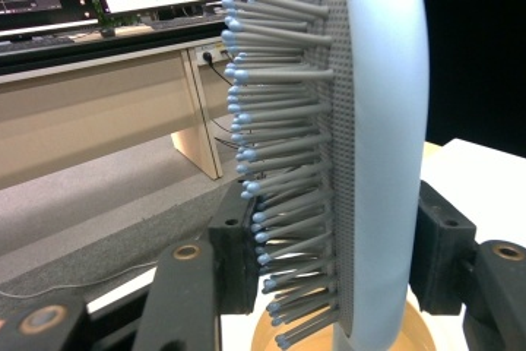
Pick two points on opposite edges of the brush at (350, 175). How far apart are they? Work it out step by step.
Real size ≈ 4.1 cm
Edges: (244, 175), (418, 175)
Apparent size = 418 - 244 = 174 px
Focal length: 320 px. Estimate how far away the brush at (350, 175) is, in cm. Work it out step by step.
Distance = focal length · real size / apparent size = 320 · 4.1 / 174 = 7.5 cm
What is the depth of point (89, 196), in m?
1.67
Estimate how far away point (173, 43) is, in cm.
87.3
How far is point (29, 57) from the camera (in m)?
0.70
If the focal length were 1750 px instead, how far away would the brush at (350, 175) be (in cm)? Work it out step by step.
Distance = focal length · real size / apparent size = 1750 · 4.1 / 174 = 41.2 cm
